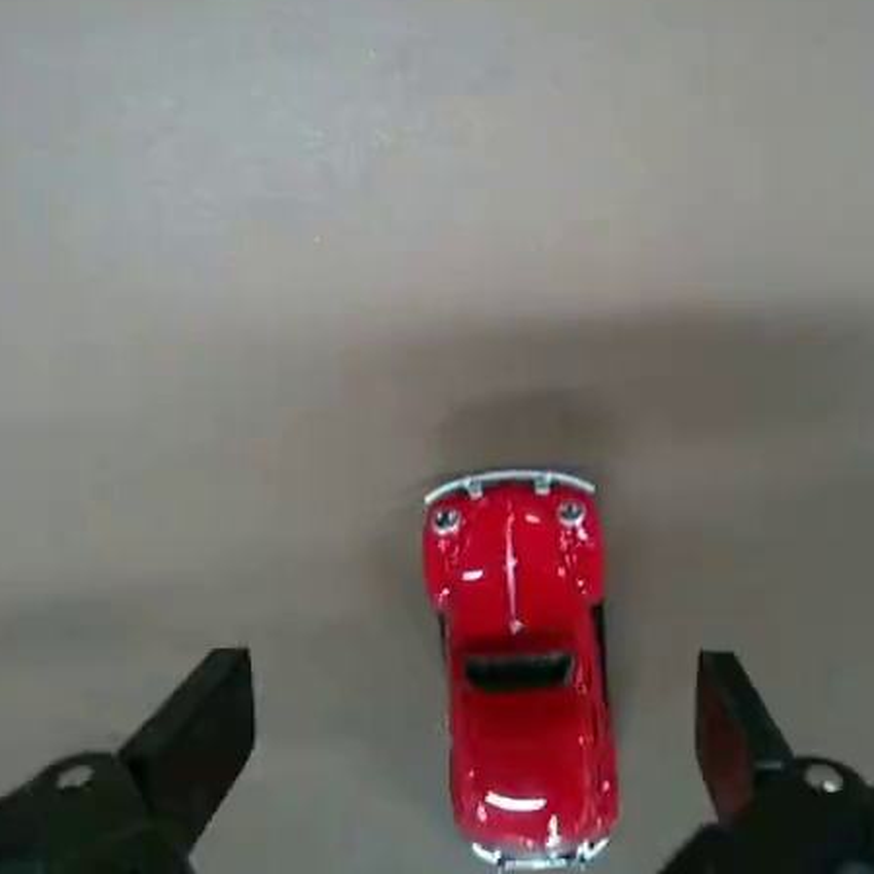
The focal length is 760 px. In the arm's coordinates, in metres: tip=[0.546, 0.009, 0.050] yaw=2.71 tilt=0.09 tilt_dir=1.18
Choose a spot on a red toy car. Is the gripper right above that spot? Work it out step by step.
Red toy car: at (516, 660)
Going straight down, the gripper lands at: (485, 611)
Offset right in the picture ≈ 0.008 m
Offset up in the picture ≈ -0.011 m
Picture right, in the arm's axes = (cos(yaw), sin(yaw)) = (cos(2.71), sin(2.71)) = (-0.908, 0.418)
Picture up, in the arm's axes = (-sin(yaw), cos(yaw)) = (-0.418, -0.908)
Move = offset right × picture right + offset up × picture up = 0.008 × (-0.908, 0.418) + (-0.011) × (-0.418, -0.908) = (-0.003, 0.013) m
New position = tip + move = (0.546, 0.009) + (-0.003, 0.013) = (0.543, 0.022) m
Length of the move = √((-0.003)² + 0.013²) = 0.013 m
Lined up (within 0.02 m)? 0.013 < 0.02, so yes
